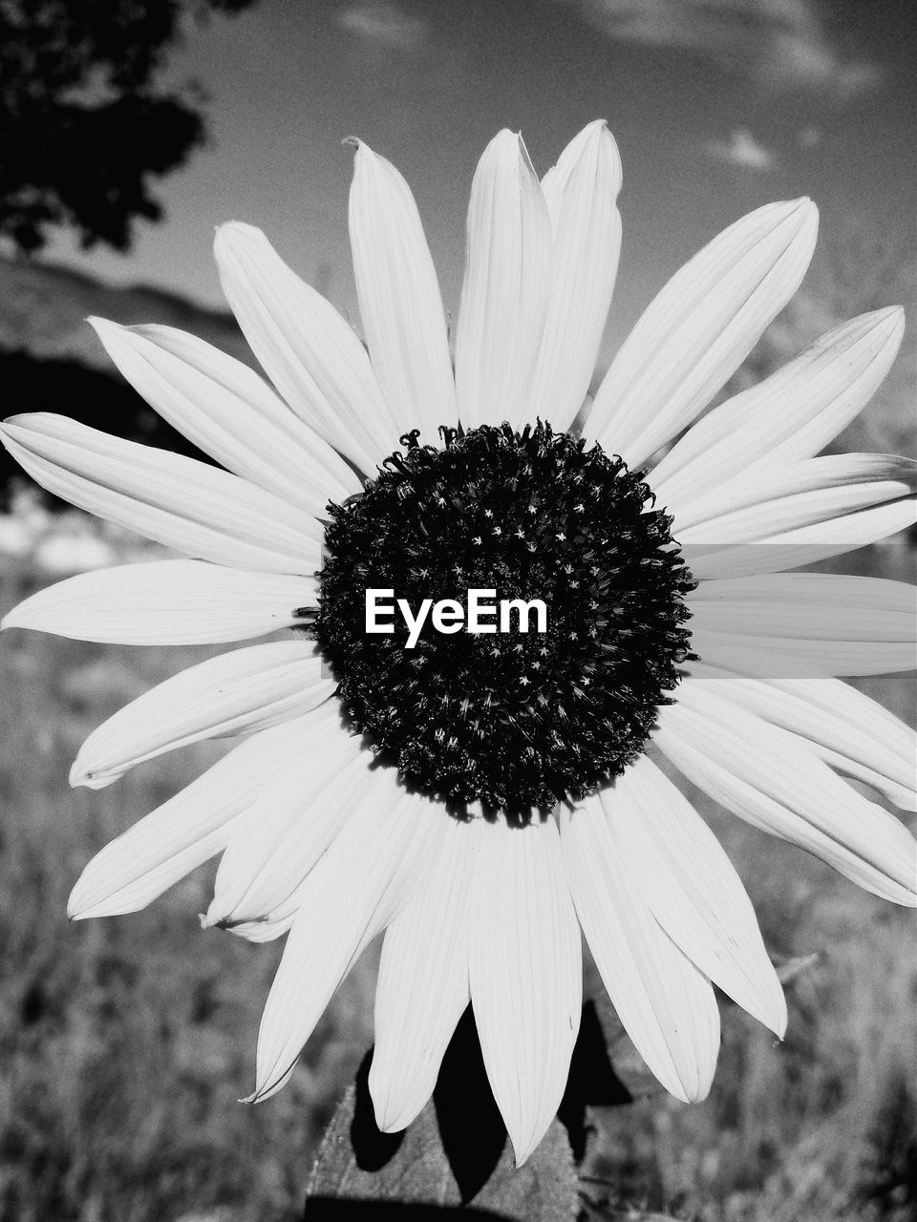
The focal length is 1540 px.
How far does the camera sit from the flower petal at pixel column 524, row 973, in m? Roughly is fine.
About 0.15 meters from the camera.
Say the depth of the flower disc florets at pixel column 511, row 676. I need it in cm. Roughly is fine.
It's roughly 15 centimeters from the lens.
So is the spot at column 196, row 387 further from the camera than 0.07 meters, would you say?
Yes.
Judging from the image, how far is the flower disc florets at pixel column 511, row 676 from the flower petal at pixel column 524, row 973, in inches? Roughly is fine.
roughly 1 inch
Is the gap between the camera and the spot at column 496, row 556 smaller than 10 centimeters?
No.
